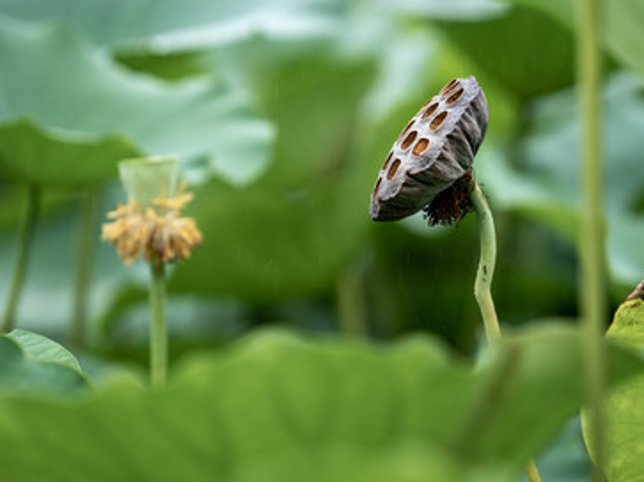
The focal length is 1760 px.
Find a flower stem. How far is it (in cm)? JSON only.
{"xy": [486, 264], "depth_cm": 108.6}
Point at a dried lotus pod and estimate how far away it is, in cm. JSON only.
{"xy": [431, 151], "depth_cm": 103.4}
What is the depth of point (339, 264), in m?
2.207
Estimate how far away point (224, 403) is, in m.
0.874
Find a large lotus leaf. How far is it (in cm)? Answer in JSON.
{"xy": [86, 105], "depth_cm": 173.2}
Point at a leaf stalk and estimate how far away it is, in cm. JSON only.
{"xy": [22, 256], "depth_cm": 164.9}
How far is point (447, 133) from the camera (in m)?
1.037
